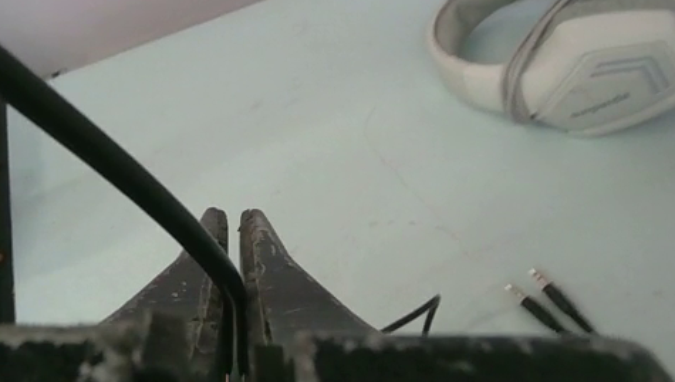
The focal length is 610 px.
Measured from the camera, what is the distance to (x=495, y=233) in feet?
1.434

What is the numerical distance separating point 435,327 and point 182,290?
0.321 meters

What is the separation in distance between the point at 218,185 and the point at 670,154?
1.082 ft

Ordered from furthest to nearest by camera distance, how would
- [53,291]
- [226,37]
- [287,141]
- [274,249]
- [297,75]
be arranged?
[226,37], [297,75], [287,141], [53,291], [274,249]

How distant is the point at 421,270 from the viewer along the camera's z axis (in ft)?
1.387

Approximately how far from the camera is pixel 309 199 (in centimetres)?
47.4

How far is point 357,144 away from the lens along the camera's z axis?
1.667 feet

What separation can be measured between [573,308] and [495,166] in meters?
0.124

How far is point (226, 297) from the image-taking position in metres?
0.093

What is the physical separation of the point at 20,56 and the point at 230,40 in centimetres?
26.9

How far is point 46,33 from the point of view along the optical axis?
668 millimetres

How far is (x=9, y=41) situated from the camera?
0.655m

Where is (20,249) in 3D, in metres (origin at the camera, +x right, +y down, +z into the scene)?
(-0.257, 0.049, 0.468)

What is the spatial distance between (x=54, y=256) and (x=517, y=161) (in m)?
0.362

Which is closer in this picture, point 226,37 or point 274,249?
point 274,249

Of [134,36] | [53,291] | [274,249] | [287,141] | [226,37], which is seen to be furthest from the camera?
[134,36]

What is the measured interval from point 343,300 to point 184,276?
1.050 feet

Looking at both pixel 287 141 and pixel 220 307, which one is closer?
pixel 220 307

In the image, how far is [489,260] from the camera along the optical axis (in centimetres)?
42.4

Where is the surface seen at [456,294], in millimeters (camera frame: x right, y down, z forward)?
(73, 65, 409)

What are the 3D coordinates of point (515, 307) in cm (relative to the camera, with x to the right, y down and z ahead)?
(10.6, 7.0, 40.0)

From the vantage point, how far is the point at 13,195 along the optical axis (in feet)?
1.679

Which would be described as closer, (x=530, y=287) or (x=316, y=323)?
(x=316, y=323)
